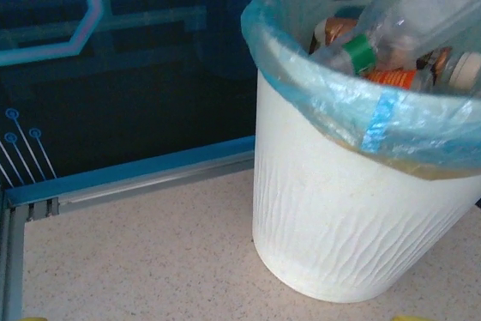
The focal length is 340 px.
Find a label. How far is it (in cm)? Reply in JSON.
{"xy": [361, 53], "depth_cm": 29.1}
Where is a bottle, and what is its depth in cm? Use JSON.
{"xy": [418, 81], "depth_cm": 28.3}
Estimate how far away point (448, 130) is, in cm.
20.4
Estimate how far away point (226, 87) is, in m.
0.590
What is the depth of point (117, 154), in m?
0.618
